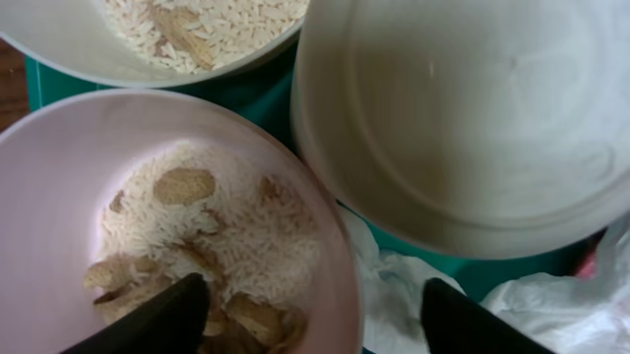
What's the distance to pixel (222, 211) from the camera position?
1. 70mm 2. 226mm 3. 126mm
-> 3
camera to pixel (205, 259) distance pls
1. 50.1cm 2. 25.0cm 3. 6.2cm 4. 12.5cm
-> 4
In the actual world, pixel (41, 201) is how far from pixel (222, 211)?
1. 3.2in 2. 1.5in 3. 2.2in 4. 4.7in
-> 3
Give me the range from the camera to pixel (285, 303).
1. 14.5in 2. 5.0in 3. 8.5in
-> 2
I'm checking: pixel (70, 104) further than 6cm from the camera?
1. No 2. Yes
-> 2
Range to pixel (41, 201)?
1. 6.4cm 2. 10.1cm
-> 2
